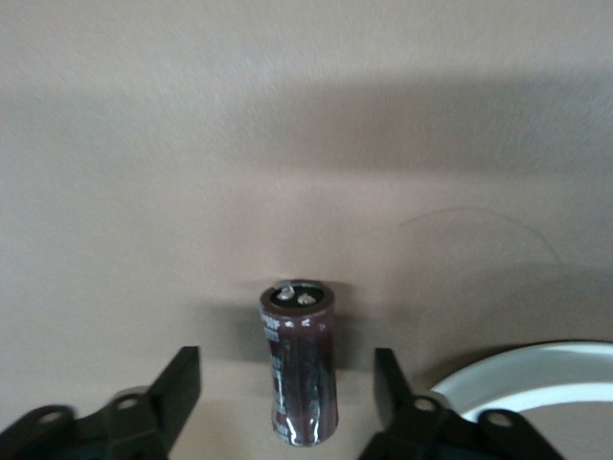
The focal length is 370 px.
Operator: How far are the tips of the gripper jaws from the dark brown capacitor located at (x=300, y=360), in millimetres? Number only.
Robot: 27
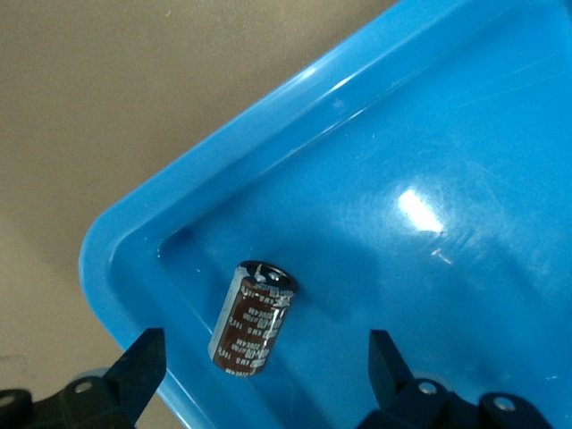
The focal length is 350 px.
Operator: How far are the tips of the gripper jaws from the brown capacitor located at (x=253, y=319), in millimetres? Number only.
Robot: 25
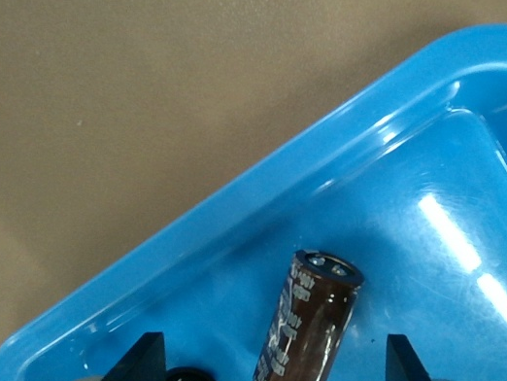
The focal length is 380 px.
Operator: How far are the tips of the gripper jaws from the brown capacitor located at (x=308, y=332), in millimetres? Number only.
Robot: 33
